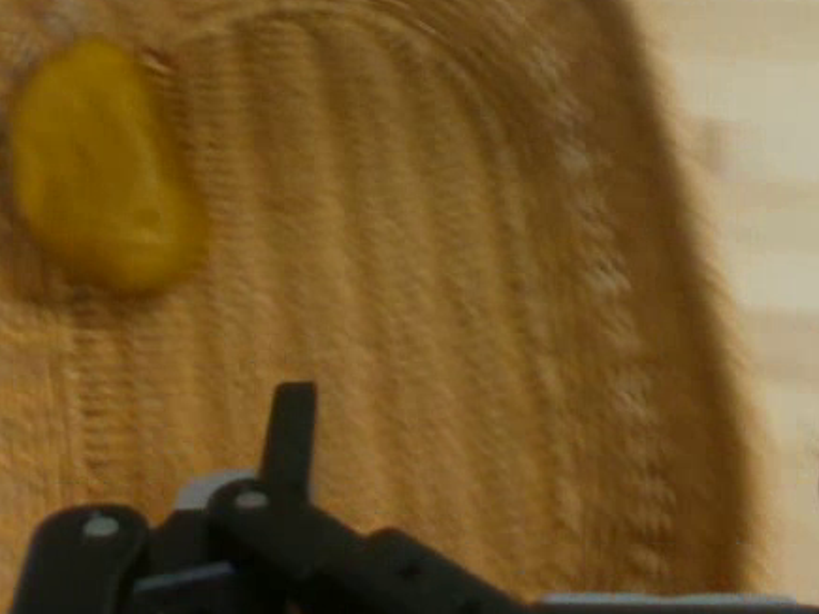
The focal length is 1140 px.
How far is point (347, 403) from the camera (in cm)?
39.0
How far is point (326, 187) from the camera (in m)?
0.411
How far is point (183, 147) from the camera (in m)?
0.415
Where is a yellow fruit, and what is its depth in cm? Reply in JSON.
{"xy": [100, 191], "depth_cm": 36.8}
